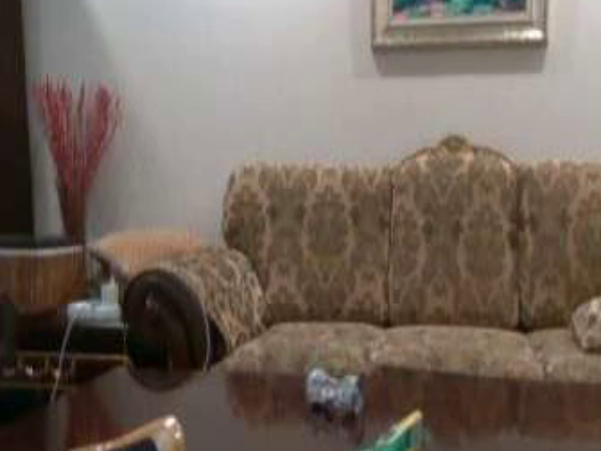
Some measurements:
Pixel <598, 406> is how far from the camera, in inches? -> 47 inches
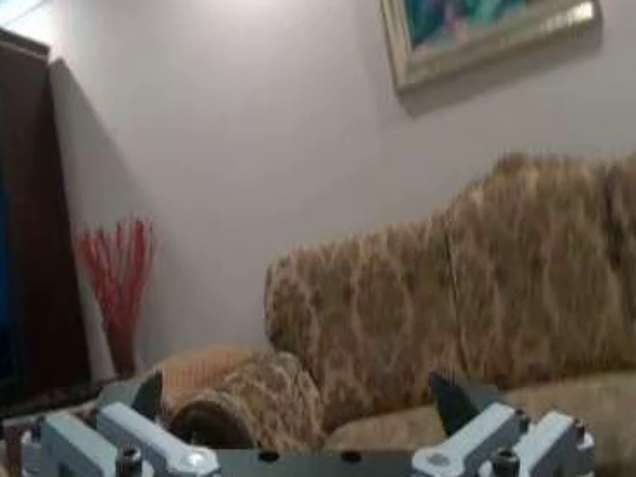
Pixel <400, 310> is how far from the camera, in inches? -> 84 inches
